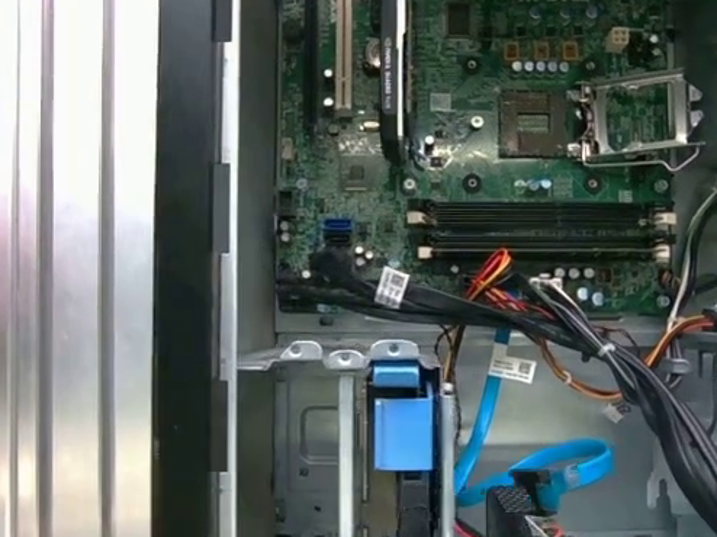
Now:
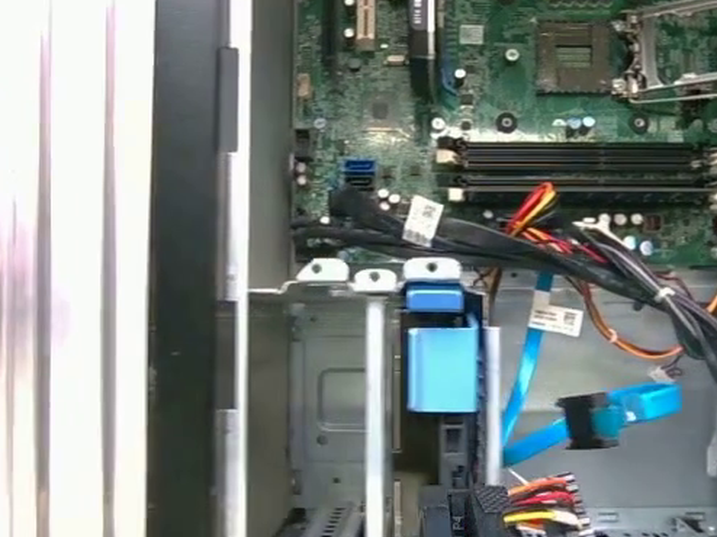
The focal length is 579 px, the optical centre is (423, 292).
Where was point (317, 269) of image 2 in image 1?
[296, 350]
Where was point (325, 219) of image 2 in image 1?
[306, 273]
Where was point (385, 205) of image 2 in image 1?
[361, 260]
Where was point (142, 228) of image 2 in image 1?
[138, 277]
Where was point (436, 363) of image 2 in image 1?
[397, 429]
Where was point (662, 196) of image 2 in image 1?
[611, 254]
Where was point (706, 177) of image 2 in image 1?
[651, 235]
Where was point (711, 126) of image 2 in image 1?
[657, 187]
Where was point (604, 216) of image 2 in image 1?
[559, 271]
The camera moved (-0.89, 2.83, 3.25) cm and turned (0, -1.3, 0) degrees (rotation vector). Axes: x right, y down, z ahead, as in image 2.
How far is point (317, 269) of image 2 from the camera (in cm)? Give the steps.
Match in image 1: (296, 350)
Lens distortion: small
With the camera's turn undone = (296, 350) rotated by (0, 1.3, 0) degrees = (310, 350)
Disparity in y = 350 − 269 = 81 px
Pixels from centre = 350 − 292 = 58 px
Depth = (focal length × move down − pixels from centre × move ahead) ÷ disparity = (579 × 2.83 − 58 × 3.25) ÷ 81 = (1638.57 − 188.5) ÷ 81 = 1450.07 ÷ 81 = 17.9 cm
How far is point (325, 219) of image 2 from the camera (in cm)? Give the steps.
Match in image 1: (306, 273)
Lens distortion: small
With the camera's turn undone = (306, 273) rotated by (0, 1.3, 0) degrees = (320, 273)
Disparity in y = 273 − 219 = 54 px
Pixels from centre = 273 − 292 = -19 px
Depth = (focal length × move down − pixels from centre × move ahead) ÷ disparity = (579 × 2.83 − (-19) × 3.25) ÷ 54 = (1638.57 − (-61.75)) ÷ 54 = 1700.32 ÷ 54 = 31.5 cm
